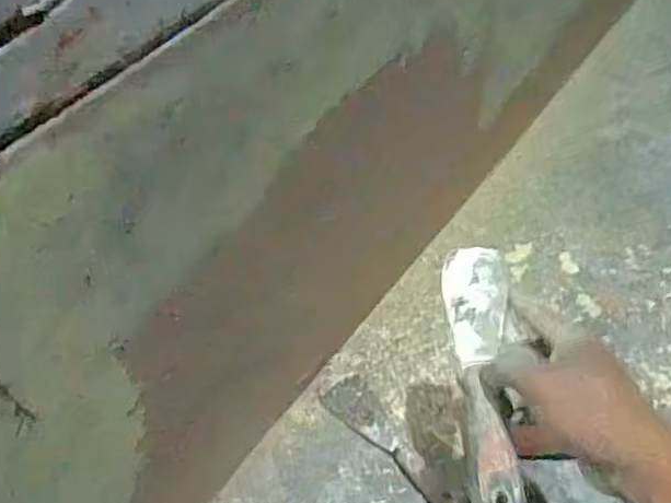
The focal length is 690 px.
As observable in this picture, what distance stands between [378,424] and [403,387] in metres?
0.047

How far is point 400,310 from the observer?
739 mm

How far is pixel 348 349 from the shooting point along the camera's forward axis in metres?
0.702

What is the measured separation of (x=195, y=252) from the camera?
421 millimetres

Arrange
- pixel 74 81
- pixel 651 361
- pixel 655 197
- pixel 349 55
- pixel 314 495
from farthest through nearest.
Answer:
pixel 655 197 → pixel 651 361 → pixel 314 495 → pixel 349 55 → pixel 74 81

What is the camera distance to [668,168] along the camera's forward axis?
87.4 centimetres

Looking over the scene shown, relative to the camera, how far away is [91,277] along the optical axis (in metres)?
0.352

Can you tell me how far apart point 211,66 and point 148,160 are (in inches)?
2.33

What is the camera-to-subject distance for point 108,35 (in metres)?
0.297

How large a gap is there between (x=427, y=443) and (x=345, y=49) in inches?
14.18

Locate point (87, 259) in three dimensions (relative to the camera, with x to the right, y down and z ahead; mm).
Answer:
(-126, 4, 343)

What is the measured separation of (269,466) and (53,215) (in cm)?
37.9

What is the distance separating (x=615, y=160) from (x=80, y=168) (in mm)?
737

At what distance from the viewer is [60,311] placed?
1.116 feet

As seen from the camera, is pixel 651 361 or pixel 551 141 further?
pixel 551 141

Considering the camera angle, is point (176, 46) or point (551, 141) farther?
point (551, 141)

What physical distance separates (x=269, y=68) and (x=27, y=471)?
0.873 ft

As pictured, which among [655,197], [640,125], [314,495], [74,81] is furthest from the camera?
[640,125]

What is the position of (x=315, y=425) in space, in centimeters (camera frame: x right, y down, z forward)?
(-1.9, 16.6, 64.4)

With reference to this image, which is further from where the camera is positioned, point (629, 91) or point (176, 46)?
point (629, 91)

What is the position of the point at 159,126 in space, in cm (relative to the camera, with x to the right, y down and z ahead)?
(-9.0, -6.4, 35.0)

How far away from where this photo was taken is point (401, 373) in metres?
0.682

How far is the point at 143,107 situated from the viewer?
335mm
